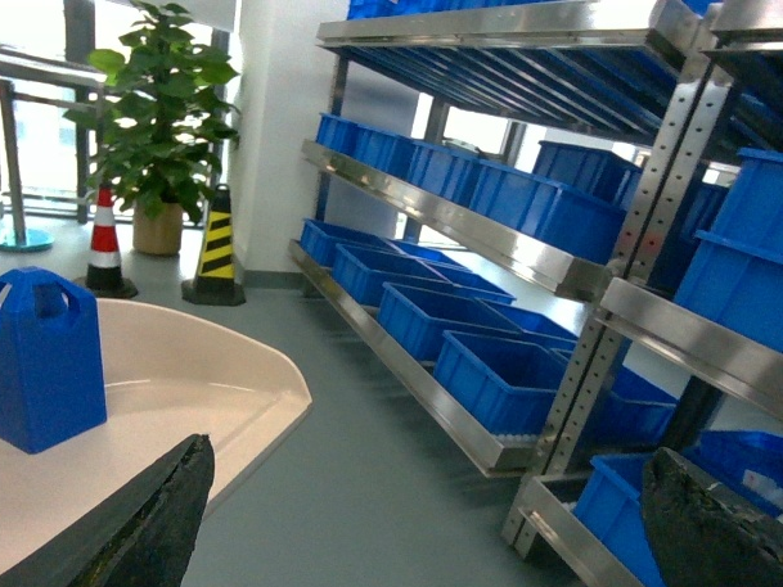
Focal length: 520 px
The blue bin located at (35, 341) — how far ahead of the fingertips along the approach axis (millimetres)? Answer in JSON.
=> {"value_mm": 139}
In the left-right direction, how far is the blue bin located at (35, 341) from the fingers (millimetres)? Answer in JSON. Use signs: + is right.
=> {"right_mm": -185}
